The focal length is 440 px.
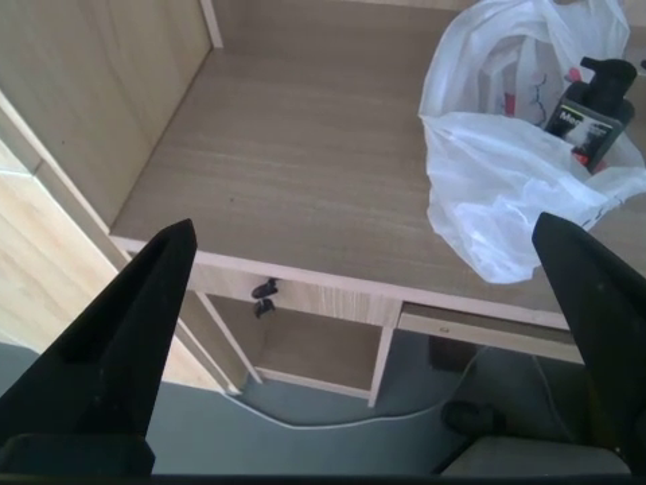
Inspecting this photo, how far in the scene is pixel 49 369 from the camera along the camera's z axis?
7.9 cm

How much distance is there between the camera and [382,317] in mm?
539

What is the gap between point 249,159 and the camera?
1.718 ft

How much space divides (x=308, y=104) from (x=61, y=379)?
53.6cm

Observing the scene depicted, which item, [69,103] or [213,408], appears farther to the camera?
[213,408]

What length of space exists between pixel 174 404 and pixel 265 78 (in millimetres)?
840

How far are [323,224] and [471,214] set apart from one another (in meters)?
0.152

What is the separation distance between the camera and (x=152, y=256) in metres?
0.110

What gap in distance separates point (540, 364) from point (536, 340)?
68.6 cm

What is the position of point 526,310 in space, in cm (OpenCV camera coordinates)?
(19.4, 6.5, 41.6)

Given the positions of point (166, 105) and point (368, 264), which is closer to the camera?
point (368, 264)

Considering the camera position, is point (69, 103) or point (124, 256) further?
point (124, 256)

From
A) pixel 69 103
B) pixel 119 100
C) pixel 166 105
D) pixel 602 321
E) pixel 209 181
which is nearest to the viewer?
pixel 602 321

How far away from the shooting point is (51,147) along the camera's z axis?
14.96 inches

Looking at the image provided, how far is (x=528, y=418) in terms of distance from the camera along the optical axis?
40.40 inches

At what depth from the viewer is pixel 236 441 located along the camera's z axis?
40.79 inches

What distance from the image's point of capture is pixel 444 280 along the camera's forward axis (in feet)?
1.414

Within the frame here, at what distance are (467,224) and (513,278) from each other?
0.065 meters

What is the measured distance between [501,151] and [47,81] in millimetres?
389

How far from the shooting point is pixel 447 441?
101.0 centimetres

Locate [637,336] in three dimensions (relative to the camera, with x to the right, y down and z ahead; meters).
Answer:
(0.062, 0.019, 0.087)

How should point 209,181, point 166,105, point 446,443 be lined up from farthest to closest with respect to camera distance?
point 446,443 → point 166,105 → point 209,181

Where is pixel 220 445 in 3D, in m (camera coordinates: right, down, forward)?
(-0.240, 0.480, 1.033)
